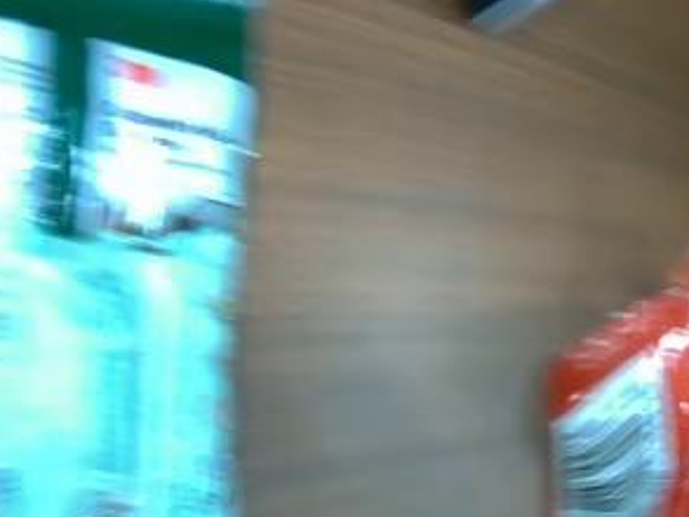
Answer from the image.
- Camera-to-surface at (614, 294) range, in centimeters? A rough figure will do.
- About 50 cm
- Camera-to-surface at (62, 238) range, in centimeters? A rough figure will do.
- About 28 cm
- Camera-to-surface at (226, 29) range, in centimeters? A rough figure will do.
- About 32 cm
- Camera-to-surface at (139, 374) range, in centimeters? A rough figure will do.
- About 26 cm
